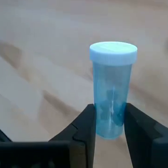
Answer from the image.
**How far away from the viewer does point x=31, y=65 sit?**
216 mm.

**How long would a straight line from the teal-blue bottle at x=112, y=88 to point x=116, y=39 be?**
79 mm.

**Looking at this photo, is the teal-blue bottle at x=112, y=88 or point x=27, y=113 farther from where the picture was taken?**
Point x=27, y=113.

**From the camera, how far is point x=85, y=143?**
61 mm.

